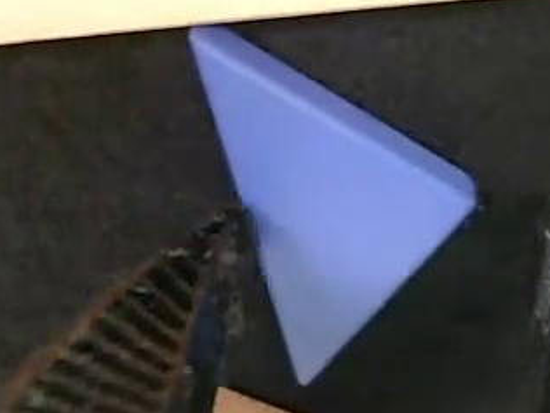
If I drew a straight line from the dark blue triangle at (328, 197) to the point at (376, 379), how long would it be? I need it in m. Format: JSON
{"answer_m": 0.044}
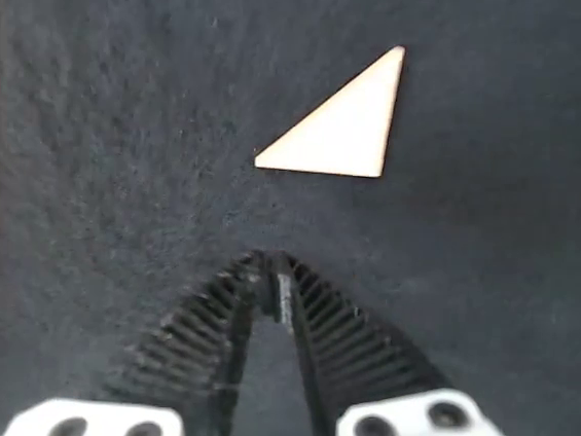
If I drew a straight line from the point at (320, 183) to the pale triangle at (343, 124), how long would it be? I need it in m. Format: JSON
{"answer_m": 0.020}
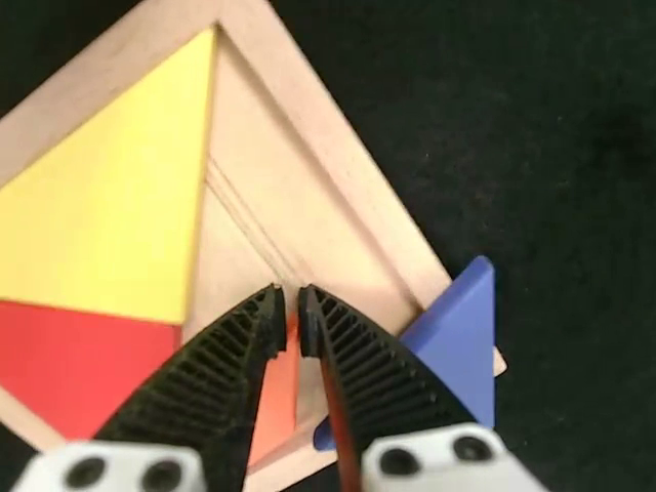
If I drew a straight line from the square wooden tray at (354, 179) to the red triangle at (72, 370), how long would it be? I need it in m. Format: JSON
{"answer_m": 0.090}
